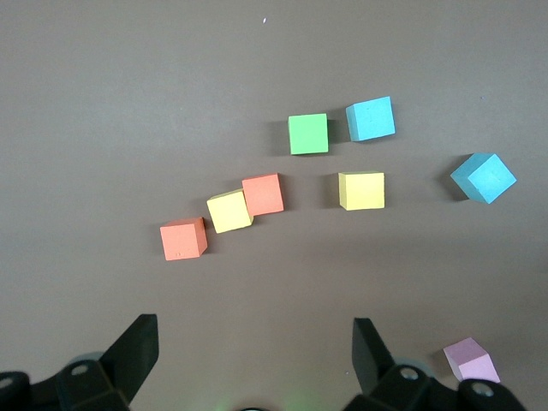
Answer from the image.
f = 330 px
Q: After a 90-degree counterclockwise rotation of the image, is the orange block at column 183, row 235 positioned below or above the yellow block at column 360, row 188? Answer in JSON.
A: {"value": "below"}
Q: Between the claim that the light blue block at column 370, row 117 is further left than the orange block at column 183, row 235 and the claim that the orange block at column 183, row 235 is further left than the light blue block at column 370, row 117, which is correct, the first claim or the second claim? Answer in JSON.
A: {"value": "the second claim"}
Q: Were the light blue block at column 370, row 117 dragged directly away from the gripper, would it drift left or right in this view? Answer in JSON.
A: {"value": "right"}
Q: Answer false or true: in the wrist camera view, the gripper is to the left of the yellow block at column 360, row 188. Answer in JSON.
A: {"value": "true"}
